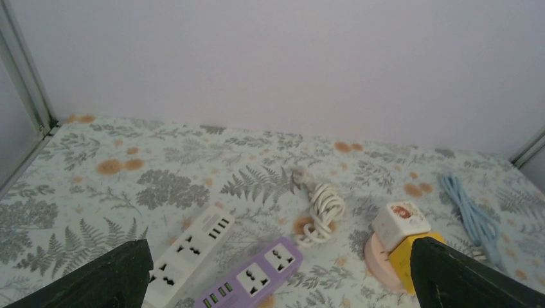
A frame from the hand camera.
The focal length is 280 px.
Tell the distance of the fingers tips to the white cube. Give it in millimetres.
372 millimeters from the fingertips.
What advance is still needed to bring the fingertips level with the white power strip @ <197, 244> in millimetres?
224 millimeters or so.
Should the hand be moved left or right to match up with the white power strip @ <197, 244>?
Left, no doubt.
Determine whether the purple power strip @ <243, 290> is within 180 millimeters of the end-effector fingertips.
no
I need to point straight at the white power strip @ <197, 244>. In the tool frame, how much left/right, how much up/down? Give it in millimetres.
Go 111 millimeters left and 207 millimeters down.
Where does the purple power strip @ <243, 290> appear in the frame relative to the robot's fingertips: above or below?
In the frame, the purple power strip @ <243, 290> is below the robot's fingertips.
